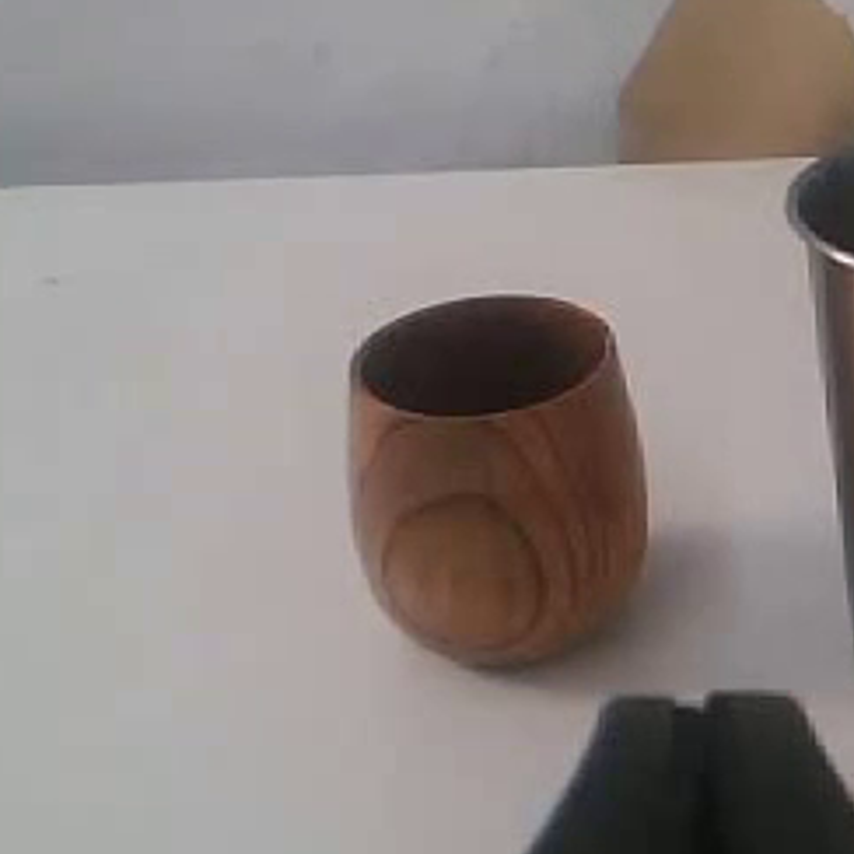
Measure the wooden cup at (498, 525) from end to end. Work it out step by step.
Real size ≈ 9.3 cm
Edges: (498, 295), (498, 663)
Apparent size = 663 − 295 = 368 px
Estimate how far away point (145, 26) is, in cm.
70.7
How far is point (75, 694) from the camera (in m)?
0.418
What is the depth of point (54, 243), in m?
0.669
